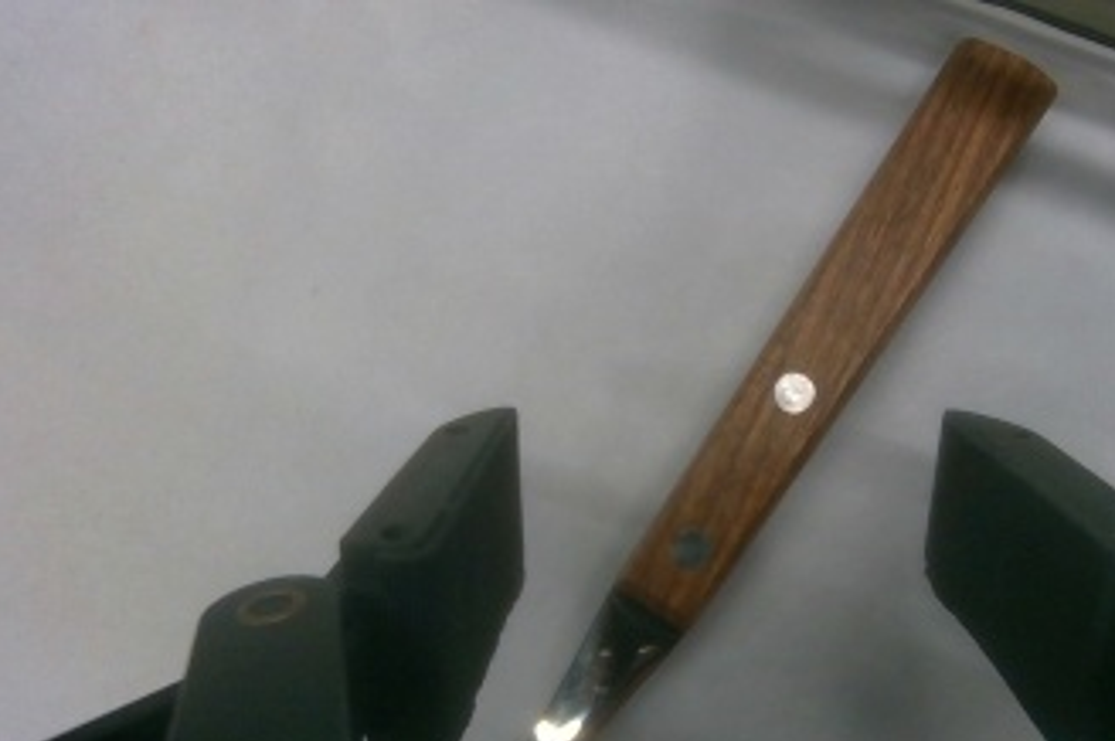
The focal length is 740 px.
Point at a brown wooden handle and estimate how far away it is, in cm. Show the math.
Pixel: (987, 96)
Edges: (648, 608), (1015, 56)
Span in the image = √((1015 − 648)² + (608 − 56)²) = 663 px
Actual span ≈ 10.0 cm
Depth = focal length × actual span ÷ span in the image = 740 × 10.0 ÷ 663 = 11.2 cm
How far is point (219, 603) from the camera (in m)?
0.063
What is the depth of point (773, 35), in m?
0.123
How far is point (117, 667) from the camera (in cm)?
12.9
